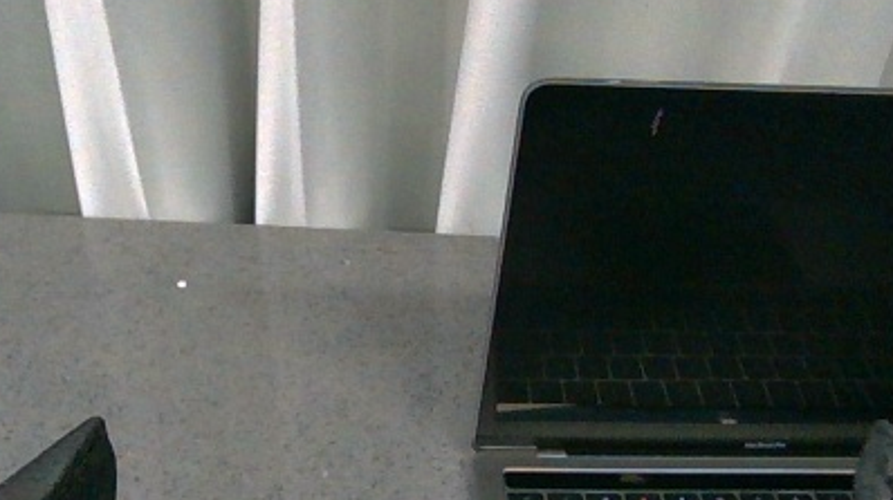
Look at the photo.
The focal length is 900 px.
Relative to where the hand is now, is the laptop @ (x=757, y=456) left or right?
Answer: Right.
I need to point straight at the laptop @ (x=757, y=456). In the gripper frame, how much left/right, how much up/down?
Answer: 18.1 centimeters right, then 25.2 centimeters down.
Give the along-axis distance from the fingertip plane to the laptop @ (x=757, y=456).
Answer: 27.7 centimeters.
